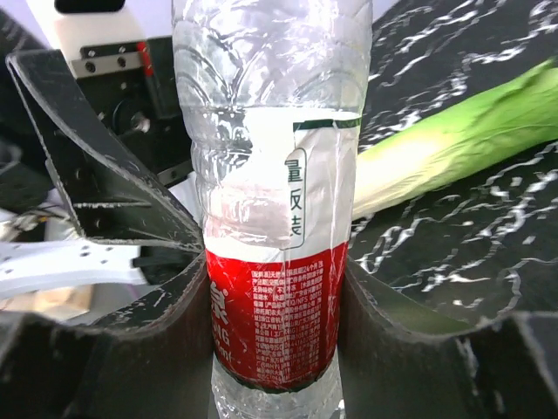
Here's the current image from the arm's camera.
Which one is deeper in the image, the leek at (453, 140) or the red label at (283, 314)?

the leek

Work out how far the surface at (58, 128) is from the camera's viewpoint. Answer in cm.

16.8 cm

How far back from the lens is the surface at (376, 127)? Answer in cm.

51.0 cm

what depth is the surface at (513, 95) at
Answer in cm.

34.1 cm

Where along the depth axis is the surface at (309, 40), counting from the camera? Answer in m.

0.079 m

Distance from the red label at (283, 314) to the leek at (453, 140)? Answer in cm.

32.9 cm

